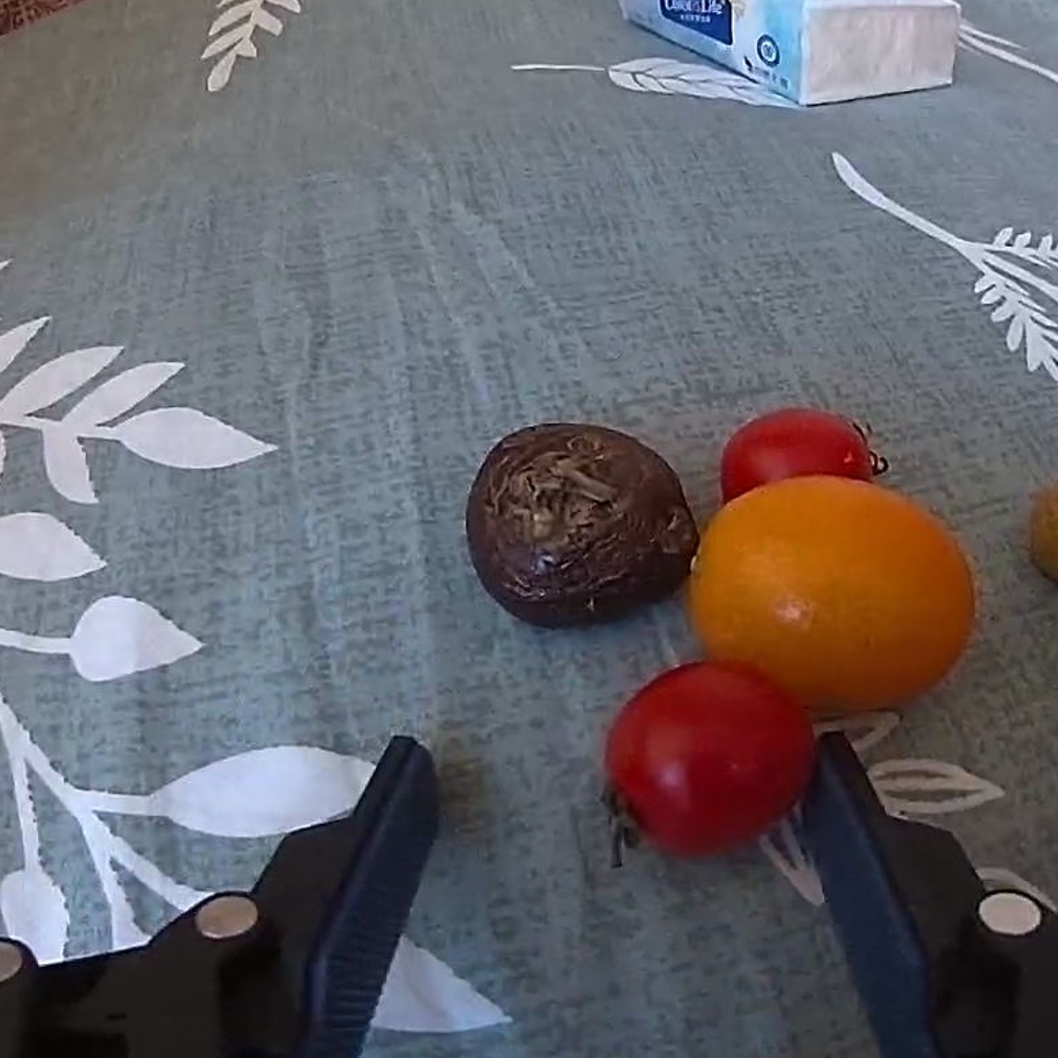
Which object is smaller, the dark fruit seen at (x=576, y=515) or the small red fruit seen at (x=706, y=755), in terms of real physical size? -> small red fruit
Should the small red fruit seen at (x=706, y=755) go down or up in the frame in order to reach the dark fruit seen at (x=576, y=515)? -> up
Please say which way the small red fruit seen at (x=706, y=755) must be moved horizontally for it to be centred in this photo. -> left
